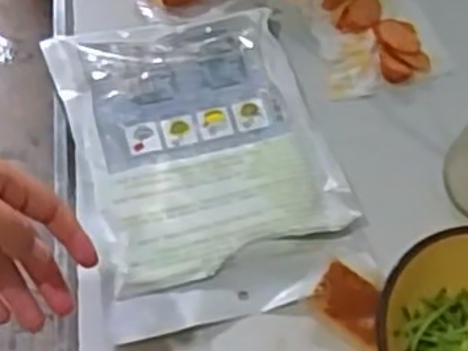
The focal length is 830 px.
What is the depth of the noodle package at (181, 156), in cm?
68.8
